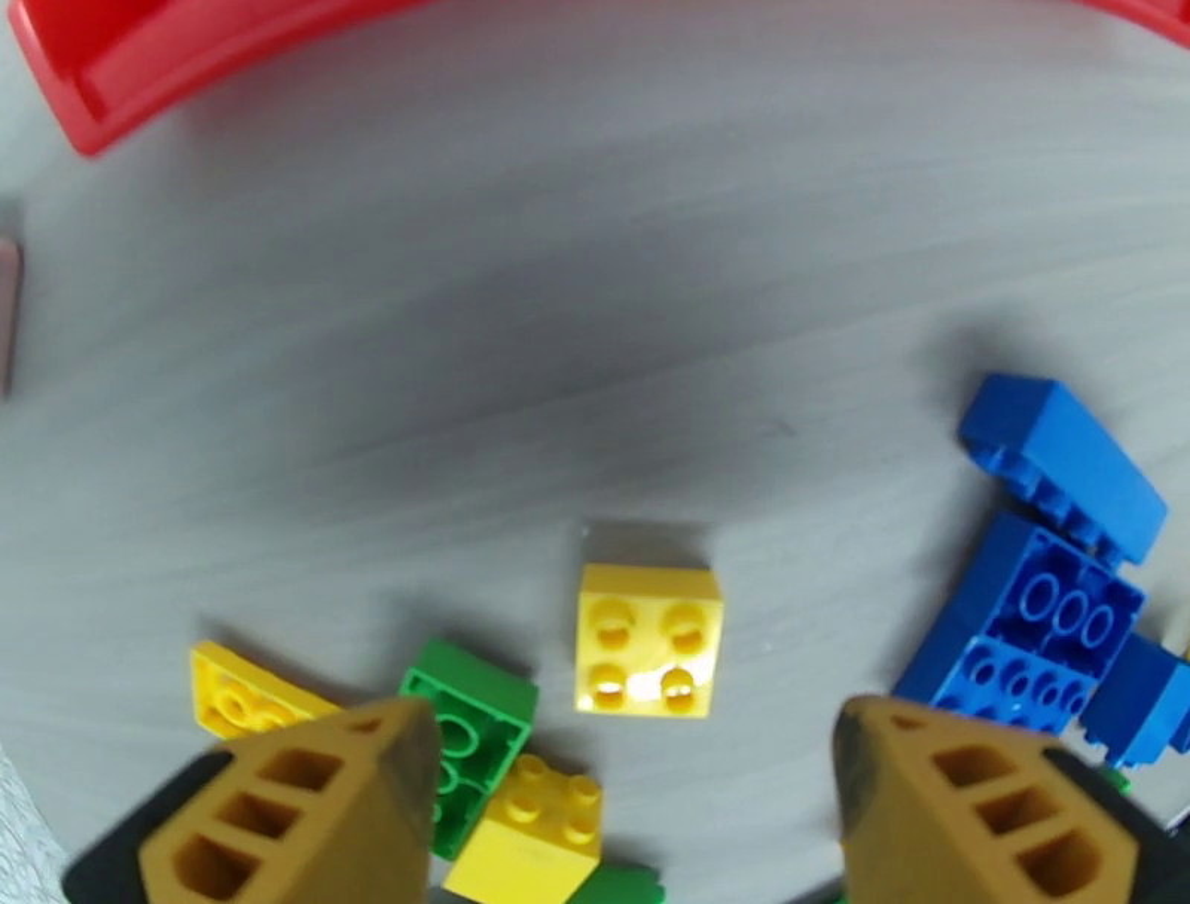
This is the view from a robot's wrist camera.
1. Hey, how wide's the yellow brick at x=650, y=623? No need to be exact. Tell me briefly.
About 32 mm.
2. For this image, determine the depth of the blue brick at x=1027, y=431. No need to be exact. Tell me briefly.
116 mm, roughly.
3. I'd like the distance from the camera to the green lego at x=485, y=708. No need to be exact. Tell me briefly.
The camera is 133 mm from the green lego at x=485, y=708.
